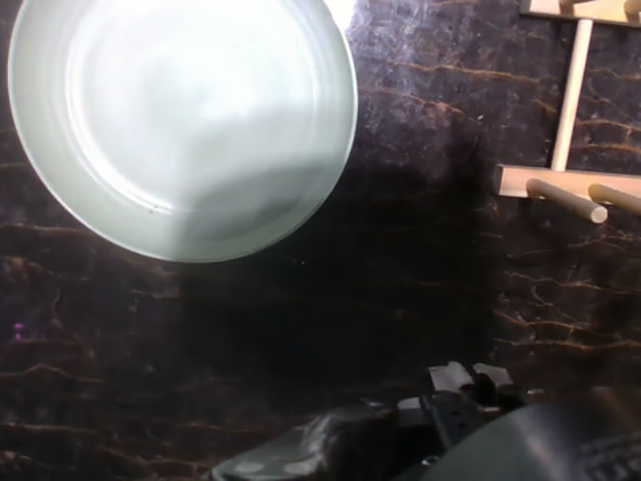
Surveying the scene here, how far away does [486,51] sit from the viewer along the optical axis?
385mm

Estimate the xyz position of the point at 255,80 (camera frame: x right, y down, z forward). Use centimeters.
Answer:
(-4.0, -10.0, 38.3)

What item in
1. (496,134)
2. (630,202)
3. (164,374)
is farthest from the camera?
(164,374)

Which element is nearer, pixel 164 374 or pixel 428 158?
pixel 428 158

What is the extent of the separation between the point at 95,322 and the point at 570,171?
1.110 feet

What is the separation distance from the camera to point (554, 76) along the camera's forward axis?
39.0 centimetres

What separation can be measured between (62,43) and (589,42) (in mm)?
326

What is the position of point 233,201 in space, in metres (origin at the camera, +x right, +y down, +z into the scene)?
(-0.057, -0.026, 0.399)

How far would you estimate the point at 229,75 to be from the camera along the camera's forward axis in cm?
38.2

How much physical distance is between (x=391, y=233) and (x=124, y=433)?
24.2cm

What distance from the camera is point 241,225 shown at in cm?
39.7

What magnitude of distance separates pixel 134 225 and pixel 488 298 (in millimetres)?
246

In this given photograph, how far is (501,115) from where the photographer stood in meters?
0.396

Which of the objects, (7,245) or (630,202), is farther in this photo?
(7,245)

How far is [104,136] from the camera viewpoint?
38.7cm

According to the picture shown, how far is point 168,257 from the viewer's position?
39.0cm

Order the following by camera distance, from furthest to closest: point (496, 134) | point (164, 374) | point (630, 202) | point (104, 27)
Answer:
1. point (164, 374)
2. point (496, 134)
3. point (104, 27)
4. point (630, 202)

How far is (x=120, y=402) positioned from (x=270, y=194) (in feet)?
0.617

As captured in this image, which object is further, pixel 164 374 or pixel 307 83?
pixel 164 374

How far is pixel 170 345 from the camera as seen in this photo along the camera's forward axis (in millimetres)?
432

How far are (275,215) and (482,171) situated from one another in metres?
0.143

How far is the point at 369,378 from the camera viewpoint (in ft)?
1.456

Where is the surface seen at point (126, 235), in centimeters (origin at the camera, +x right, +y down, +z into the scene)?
(-12.1, -0.3, 38.7)
